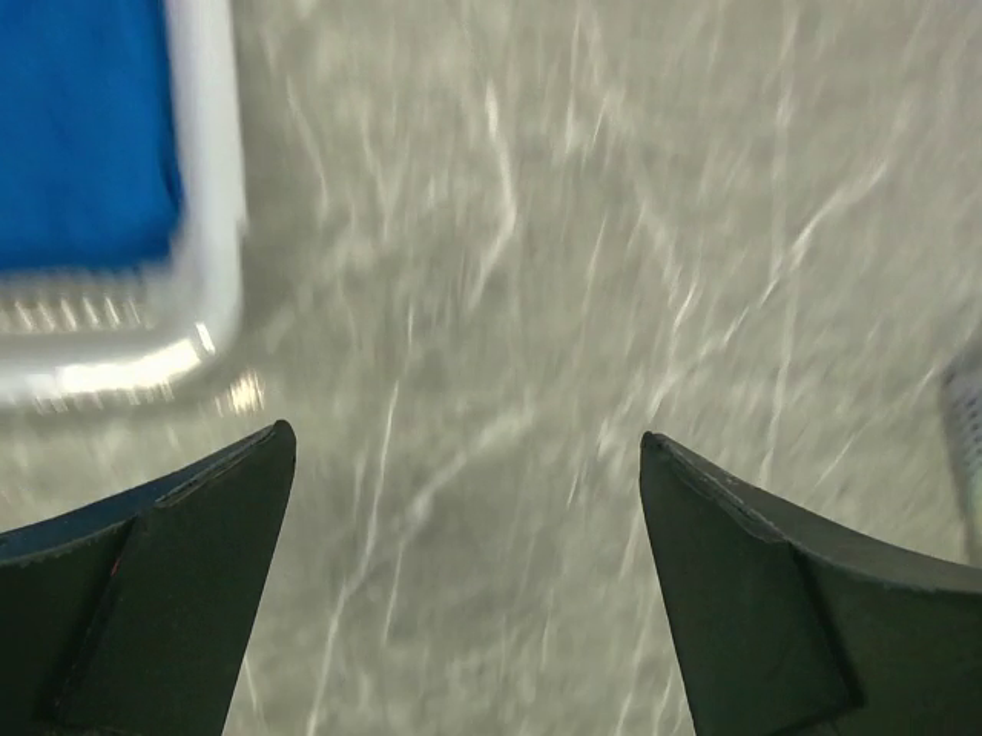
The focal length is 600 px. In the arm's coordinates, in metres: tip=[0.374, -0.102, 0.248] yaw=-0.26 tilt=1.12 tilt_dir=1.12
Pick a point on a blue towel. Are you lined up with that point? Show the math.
Blue towel: at (89, 183)
Spot straight below the gripper: (341, 472)
Gap right in the image: about -0.129 m
Gap up in the image: about 0.123 m
Image right, in the arm's axes = (cos(yaw), sin(yaw)) = (cos(-0.26), sin(-0.26)) = (0.966, -0.257)
Image up, in the arm's axes = (-sin(yaw), cos(yaw)) = (0.257, 0.966)
Move = gap right * image right + gap up * image up = -0.129 * (0.966, -0.257) + 0.123 * (0.257, 0.966) = (-0.093, 0.152) m
Target = tip + move = (0.374, -0.102) + (-0.093, 0.152) = (0.281, 0.050) m
Length of the move = sqrt((-0.093)^2 + 0.152^2) = 0.178 m
Lined up (within 0.02 m)? 0.178 >= 0.02, so no
